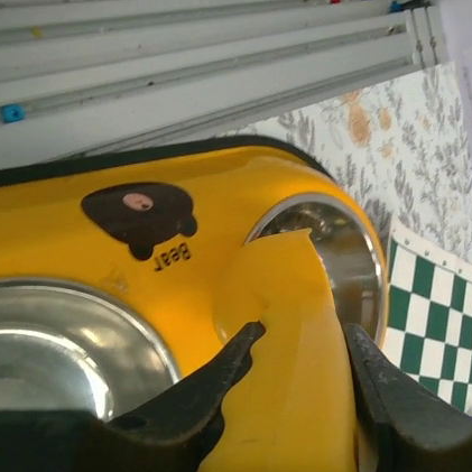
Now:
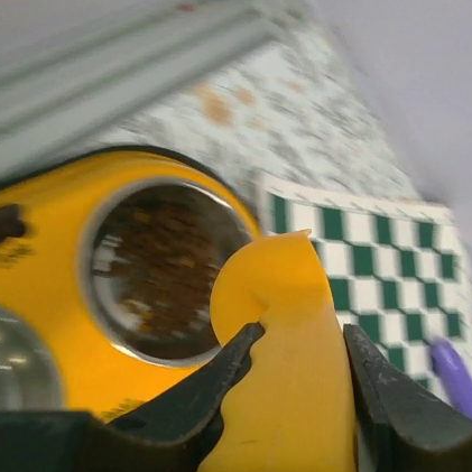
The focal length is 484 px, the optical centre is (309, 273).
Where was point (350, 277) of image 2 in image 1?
[424, 337]
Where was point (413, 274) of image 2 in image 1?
[469, 342]
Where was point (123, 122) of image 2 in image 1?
[278, 113]
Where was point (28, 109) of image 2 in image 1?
[181, 63]
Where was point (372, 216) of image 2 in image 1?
[455, 277]
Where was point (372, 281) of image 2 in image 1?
[440, 344]
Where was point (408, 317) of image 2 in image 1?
[454, 385]
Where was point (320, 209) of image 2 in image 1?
[417, 258]
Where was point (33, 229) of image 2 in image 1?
[198, 227]
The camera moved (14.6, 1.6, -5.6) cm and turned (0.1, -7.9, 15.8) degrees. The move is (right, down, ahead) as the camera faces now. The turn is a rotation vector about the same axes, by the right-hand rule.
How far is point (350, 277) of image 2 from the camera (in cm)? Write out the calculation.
Match in image 1: (424, 337)
Lens distortion: small
Corrected for the turn = (424, 337) rotated by (-0.1, 7.9, -15.8) degrees = (511, 296)
Parallax in x = 511 − 350 = 161 px
Pixels from centre = 511 − 309 = 202 px
Depth = (focal length × move right − pixels from centre × move ahead) / parallax = (484 × 14.6 − 202 × (-5.6)) / 161 = (7066.4 − (-1131.2)) / 161 = 8197.6 / 161 = 50.9 cm
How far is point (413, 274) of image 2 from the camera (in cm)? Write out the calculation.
Match in image 1: (469, 342)
Lens distortion: small
Corrected for the turn = (469, 342) rotated by (-0.1, 7.9, -15.8) degrees = (560, 289)
Parallax in x = 560 − 413 = 147 px
Pixels from centre = 560 − 309 = 251 px
Depth = (focal length × move right − pixels from centre × move ahead) / parallax = (484 × 14.6 − 251 × (-5.6)) / 147 = (7066.4 − (-1405.6)) / 147 = 8472 / 147 = 57.6 cm
